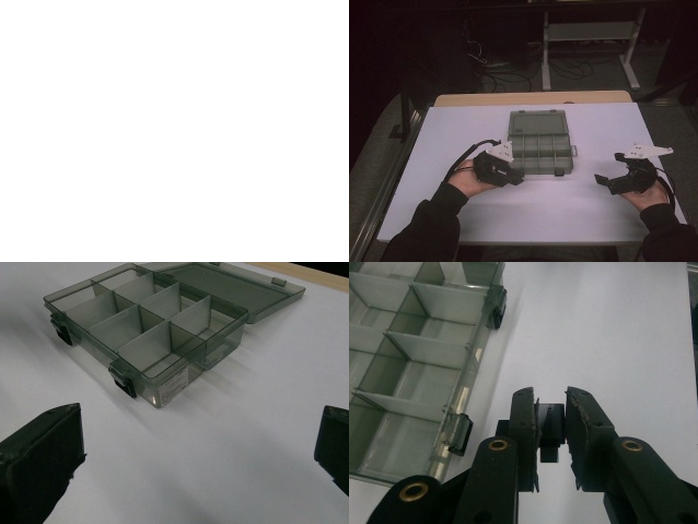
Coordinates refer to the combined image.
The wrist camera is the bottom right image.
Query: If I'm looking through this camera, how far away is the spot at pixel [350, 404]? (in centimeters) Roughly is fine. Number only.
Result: 16
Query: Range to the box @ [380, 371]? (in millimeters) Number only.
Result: 178
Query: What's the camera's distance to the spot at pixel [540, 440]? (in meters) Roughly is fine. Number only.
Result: 0.09
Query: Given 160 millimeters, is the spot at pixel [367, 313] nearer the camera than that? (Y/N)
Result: N
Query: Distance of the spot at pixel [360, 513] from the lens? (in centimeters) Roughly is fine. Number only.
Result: 17
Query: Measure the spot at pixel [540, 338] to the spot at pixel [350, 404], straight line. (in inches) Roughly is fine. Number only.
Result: 6
